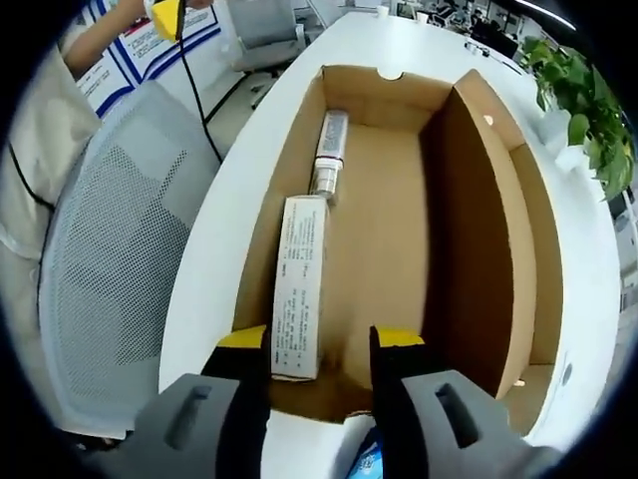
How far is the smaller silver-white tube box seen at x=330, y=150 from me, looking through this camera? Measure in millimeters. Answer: 196
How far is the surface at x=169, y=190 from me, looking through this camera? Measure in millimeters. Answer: 211
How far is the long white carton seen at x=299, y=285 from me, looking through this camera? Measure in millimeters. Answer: 121
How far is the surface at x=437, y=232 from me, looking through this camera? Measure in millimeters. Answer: 186
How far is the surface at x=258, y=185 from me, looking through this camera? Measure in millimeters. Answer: 229
